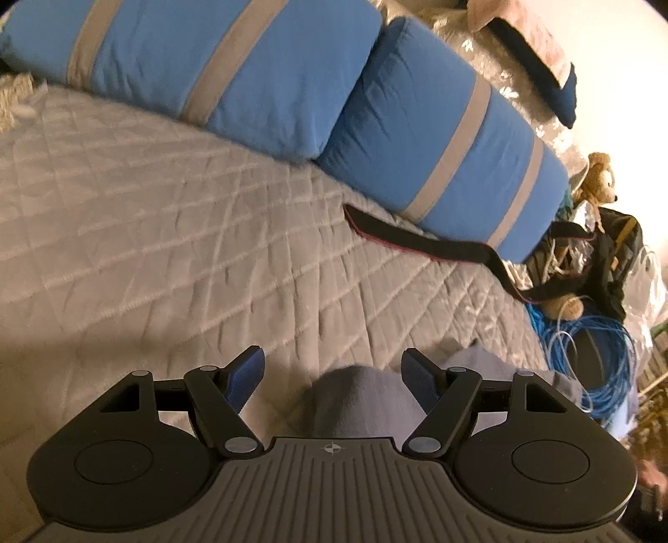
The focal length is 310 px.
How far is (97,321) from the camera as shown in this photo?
0.555 ft

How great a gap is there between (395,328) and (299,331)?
0.458 feet

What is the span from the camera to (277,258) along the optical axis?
0.992ft

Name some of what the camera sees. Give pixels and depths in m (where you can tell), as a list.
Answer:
- cloth [355,397]
- dark strap [417,242]: 0.513 m
- teddy bear [597,175]

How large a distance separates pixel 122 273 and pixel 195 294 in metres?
0.063

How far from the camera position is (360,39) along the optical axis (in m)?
0.370

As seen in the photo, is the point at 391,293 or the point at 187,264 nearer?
the point at 187,264

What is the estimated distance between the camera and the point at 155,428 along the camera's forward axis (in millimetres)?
62

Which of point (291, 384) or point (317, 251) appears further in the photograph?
point (317, 251)

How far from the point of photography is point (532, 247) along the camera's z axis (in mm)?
668

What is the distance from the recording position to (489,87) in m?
0.452

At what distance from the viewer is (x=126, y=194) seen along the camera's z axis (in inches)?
9.87

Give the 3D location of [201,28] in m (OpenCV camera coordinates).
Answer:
(-0.164, -0.323, 0.271)

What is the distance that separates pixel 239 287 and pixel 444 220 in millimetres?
436

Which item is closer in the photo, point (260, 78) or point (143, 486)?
point (143, 486)

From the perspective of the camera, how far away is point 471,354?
0.334 m

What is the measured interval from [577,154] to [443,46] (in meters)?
0.601

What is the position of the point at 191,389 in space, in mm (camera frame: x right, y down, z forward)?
(-42, 32, 84)
